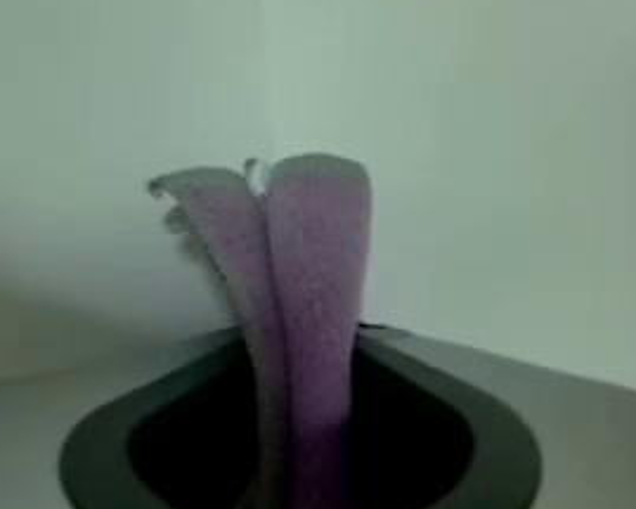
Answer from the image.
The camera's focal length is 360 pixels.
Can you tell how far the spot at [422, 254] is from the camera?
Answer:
15.2 cm
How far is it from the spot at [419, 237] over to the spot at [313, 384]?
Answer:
8.2 cm
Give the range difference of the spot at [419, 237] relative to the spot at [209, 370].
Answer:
6.8 cm
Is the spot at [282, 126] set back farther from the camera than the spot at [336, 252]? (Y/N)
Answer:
Y
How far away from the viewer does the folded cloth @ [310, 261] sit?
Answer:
9.2 cm
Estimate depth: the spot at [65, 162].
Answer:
8.6 cm
